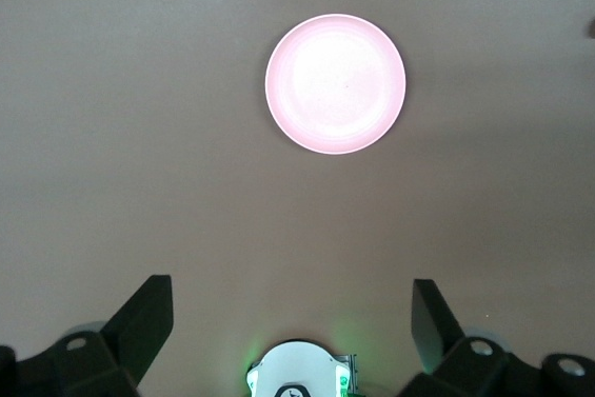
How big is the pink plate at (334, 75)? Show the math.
Physical size: about 19.6 cm
Edges: (335, 14), (335, 153)
Apparent size = 153 - 14 = 139 px
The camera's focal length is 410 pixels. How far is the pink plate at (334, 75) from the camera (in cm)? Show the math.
Distance = focal length * physical size / apparent size = 410 * 19.6 / 139 = 57.8 cm
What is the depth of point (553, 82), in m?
0.60
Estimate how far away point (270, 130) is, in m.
0.62
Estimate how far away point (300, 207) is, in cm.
65.4
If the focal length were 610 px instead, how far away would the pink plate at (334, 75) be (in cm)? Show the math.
Distance = focal length * physical size / apparent size = 610 * 19.6 / 139 = 86.0 cm
